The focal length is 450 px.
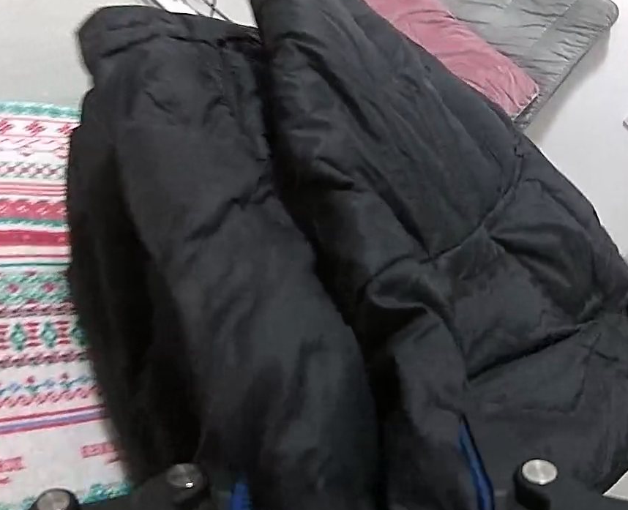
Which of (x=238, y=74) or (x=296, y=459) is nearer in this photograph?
(x=296, y=459)

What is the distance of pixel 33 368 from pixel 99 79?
144mm

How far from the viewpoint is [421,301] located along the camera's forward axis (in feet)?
0.369

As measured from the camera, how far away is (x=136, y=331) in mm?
181

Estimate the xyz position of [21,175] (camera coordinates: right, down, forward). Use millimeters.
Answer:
(-205, -57, 265)

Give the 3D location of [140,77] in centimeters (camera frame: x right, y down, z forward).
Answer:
(-5.7, -5.8, 13.3)

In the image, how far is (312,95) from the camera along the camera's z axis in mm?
136

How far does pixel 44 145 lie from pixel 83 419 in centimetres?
21.7

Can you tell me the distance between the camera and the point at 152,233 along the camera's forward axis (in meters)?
0.114

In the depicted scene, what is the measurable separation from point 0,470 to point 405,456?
17.8 cm

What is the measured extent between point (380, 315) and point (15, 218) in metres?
0.247

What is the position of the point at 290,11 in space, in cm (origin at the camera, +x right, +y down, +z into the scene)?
(-1.0, -8.6, 14.3)

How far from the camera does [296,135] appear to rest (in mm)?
129

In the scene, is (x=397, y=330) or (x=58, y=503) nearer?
(x=58, y=503)

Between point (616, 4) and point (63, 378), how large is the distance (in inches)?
57.82

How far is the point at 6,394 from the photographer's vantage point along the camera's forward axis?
17.3 cm

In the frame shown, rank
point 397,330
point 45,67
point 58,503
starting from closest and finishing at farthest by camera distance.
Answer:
point 58,503 → point 397,330 → point 45,67

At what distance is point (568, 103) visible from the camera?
1127mm

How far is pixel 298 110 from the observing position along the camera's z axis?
132 mm

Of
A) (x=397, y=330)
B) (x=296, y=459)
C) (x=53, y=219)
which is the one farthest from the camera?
(x=53, y=219)

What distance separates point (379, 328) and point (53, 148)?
1.007 feet

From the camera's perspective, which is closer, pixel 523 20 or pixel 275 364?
pixel 275 364

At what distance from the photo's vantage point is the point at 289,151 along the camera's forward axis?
128 mm
